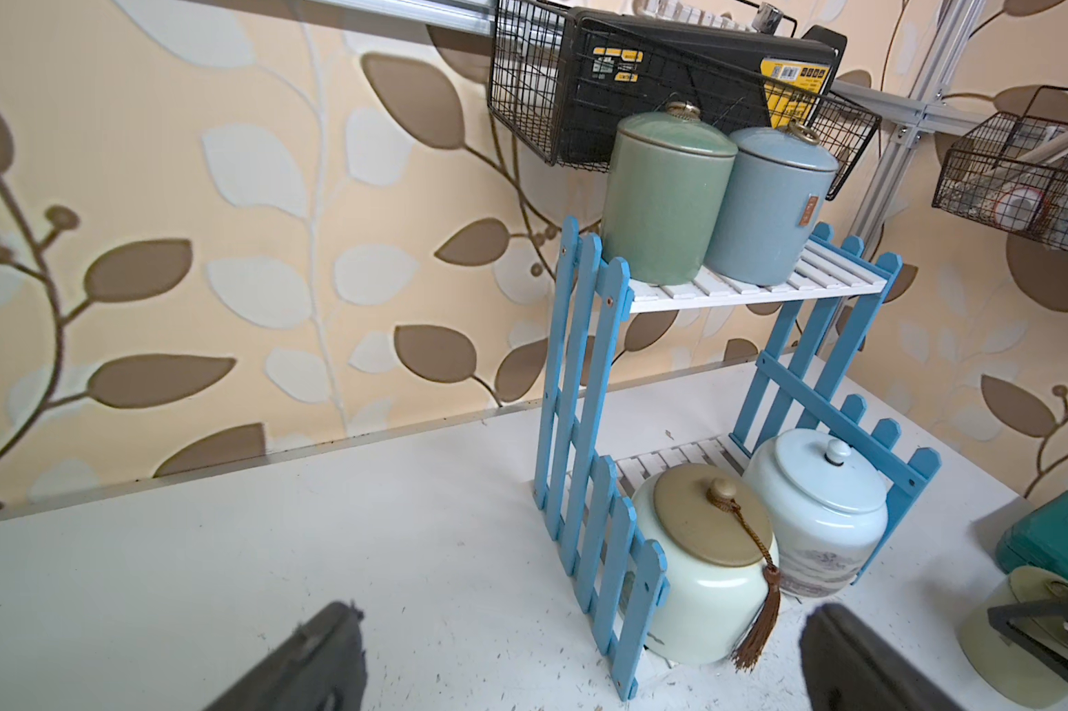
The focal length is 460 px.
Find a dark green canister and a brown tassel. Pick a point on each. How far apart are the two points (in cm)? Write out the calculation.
Dark green canister: at (673, 155), depth ≈ 27.5 cm
Brown tassel: at (747, 654), depth ≈ 37.0 cm
Difference across the image ≈ 34.4 cm
Depth difference = 37.0 - 27.5 = 9.5 cm
Distance = √(difference across the image² + depth difference²) = √(34.4² + 9.5²) = 35.7 cm
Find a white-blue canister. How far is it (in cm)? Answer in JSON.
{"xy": [783, 170], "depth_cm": 30.8}
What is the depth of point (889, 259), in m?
0.420
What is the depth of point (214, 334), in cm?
43.5
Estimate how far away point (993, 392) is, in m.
0.733
